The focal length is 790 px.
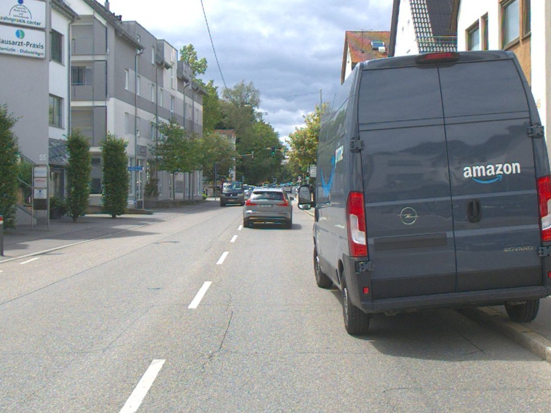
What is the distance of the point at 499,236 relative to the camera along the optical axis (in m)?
7.48

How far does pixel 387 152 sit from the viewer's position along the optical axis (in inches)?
294

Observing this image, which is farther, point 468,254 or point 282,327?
point 282,327

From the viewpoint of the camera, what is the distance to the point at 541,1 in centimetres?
2051

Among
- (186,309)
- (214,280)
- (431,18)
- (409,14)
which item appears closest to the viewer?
(186,309)

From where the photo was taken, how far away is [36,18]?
29.3m

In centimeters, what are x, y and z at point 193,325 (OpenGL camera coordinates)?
(-92, -128, -896)

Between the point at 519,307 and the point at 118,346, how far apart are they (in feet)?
13.6

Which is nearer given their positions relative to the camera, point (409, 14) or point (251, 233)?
point (251, 233)

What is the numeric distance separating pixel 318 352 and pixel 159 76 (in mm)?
58364

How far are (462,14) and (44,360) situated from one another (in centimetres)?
2469

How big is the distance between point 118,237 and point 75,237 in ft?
4.72

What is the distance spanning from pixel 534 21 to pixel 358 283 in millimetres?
15824

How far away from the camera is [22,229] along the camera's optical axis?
92.4 feet

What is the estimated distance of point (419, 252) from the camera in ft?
24.5

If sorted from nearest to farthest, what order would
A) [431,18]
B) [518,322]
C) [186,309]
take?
[518,322] → [186,309] → [431,18]

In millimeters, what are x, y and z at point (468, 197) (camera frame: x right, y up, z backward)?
(1839, 78, -7485)

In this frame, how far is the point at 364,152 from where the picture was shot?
745 cm

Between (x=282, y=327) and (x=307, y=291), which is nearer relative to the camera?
(x=282, y=327)

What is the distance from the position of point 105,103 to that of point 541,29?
36102 mm

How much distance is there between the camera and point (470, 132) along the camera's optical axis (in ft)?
24.5

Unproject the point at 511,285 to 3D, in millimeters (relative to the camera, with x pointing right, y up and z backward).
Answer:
(2234, -720, -7493)

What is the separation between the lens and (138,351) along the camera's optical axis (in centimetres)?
762
